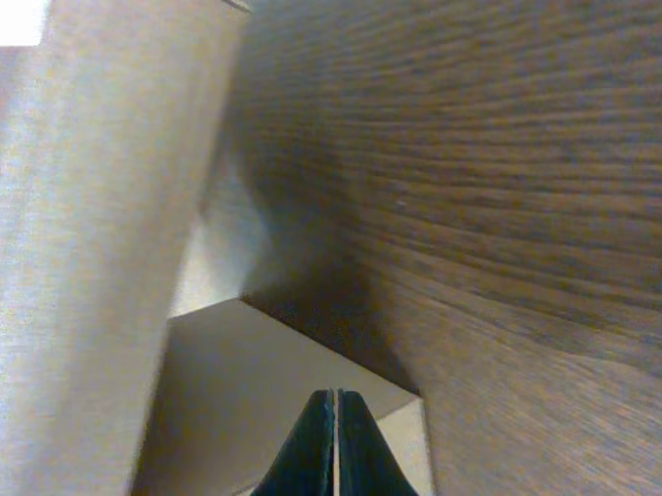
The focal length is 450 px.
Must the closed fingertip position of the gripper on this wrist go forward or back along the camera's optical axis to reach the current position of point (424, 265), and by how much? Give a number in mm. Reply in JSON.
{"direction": "forward", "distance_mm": 40}

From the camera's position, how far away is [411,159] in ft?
0.420

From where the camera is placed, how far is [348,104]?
5.77 inches

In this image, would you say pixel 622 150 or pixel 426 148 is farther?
pixel 426 148

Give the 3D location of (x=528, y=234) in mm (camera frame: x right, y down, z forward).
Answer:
(45, -3, 100)

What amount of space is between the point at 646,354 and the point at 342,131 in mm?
108

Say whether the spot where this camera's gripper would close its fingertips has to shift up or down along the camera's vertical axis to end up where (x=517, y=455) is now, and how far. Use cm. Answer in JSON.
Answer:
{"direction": "down", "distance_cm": 2.2}

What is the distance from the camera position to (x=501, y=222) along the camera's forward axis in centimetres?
10.6

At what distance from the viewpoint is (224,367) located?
0.208 meters

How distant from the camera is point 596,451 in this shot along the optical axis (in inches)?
3.92

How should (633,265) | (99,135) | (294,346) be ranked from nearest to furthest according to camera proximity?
1. (633,265)
2. (99,135)
3. (294,346)

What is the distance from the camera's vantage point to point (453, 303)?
0.420 feet

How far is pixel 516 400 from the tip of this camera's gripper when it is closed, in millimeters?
52

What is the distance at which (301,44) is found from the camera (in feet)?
0.531

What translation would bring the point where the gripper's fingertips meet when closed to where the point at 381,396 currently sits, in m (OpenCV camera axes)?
(0.017, 0.018, 0.065)

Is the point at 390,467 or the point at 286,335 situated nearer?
the point at 390,467

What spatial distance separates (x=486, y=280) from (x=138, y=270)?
9.0 centimetres

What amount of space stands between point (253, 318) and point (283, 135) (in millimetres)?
120

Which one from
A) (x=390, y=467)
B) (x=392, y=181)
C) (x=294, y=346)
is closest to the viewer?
(x=390, y=467)

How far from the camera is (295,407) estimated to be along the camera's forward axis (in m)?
0.162

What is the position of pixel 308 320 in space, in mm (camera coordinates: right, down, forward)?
(-11, 35, 220)

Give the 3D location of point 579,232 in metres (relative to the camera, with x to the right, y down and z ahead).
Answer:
(0.051, -0.003, 0.090)

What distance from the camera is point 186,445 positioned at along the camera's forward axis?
15.1cm

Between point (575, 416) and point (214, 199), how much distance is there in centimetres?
25.3

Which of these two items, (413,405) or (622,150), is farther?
(413,405)

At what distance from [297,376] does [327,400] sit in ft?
0.341
